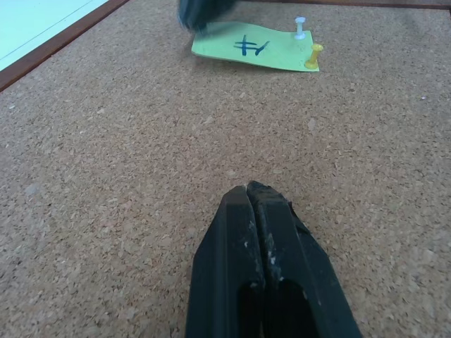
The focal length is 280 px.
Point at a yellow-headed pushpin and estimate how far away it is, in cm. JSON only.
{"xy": [312, 63], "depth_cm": 15.9}
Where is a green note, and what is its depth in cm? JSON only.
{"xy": [234, 41], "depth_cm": 17.2}
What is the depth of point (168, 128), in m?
0.134
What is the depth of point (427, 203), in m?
0.099
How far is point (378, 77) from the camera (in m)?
0.148
